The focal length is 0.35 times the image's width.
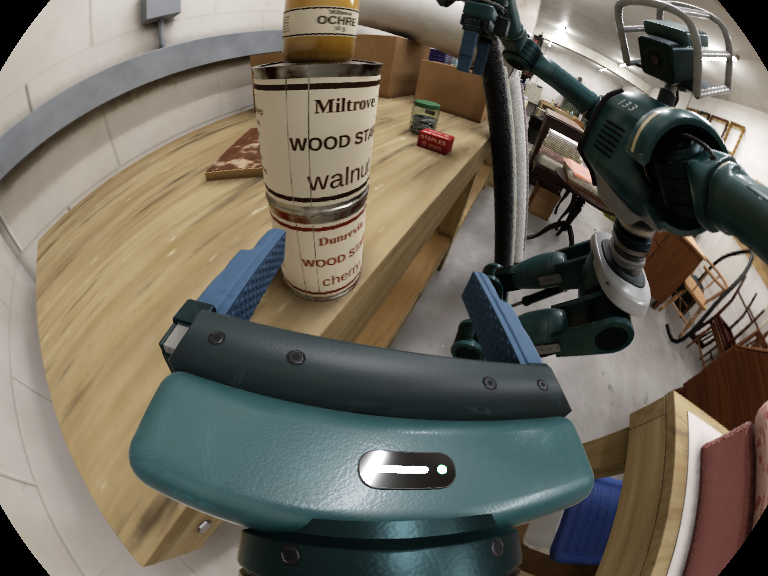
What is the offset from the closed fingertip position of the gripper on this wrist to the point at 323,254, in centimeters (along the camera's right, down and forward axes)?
(-4.7, -1.4, 6.2)

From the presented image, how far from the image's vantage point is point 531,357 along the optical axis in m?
0.097

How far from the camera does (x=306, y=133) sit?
134 millimetres

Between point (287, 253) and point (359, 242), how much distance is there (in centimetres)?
6.5

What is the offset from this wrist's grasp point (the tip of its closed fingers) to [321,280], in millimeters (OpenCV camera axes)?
(-55, 7, 87)

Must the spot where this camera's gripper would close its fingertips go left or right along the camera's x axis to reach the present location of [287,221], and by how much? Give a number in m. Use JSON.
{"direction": "left", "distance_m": 0.071}

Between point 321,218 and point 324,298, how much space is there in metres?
0.098

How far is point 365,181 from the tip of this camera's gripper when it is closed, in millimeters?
80

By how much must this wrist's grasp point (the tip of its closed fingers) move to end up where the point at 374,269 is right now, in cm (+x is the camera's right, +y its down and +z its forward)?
(-0.8, -0.8, 14.9)

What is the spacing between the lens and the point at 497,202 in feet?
2.918

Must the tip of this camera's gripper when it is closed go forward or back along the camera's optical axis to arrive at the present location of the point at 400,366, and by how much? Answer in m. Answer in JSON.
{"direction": "back", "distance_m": 0.088}

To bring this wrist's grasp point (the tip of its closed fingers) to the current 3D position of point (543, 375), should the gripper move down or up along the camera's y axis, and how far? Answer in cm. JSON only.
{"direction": "down", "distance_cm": 4.2}

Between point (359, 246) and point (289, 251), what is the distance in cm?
6.5

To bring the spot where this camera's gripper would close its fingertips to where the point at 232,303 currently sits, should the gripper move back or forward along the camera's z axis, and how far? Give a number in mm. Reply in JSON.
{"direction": "back", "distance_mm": 69}

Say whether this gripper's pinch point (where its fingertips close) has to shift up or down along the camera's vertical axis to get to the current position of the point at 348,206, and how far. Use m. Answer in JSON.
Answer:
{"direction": "up", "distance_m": 0.047}

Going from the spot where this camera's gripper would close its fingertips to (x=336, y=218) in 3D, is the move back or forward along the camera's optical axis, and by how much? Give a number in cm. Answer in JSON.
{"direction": "forward", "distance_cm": 4.0}

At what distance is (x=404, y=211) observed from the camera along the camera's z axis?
14.99 inches

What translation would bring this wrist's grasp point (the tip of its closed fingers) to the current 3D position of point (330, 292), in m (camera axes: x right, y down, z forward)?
(-0.050, 0.018, 0.104)

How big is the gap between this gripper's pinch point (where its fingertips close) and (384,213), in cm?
23.8

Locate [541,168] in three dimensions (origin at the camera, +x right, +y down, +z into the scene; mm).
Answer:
(1318, -1000, 1798)
